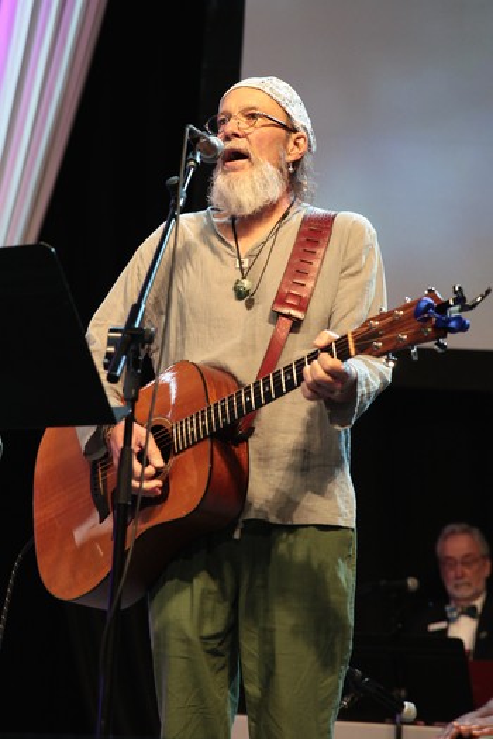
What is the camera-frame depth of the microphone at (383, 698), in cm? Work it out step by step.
Edges: (342, 697), (417, 711)
Actual span across the line of sight: about 26.6 cm
Apparent span = sqrt((417 - 342)^2 + (711 - 697)^2) = 76 px
Focal length: about 1100 px
Depth = focal length * actual span / apparent span = 1100 * 26.6 / 76 = 385.0 cm
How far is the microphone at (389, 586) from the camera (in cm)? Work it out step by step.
Edges: (362, 585), (419, 585)
Actual span across the line of sight: about 27.0 cm
Apparent span = 419 - 362 = 57 px
Depth = focal length * actual span / apparent span = 1100 * 27.0 / 57 = 521.1 cm
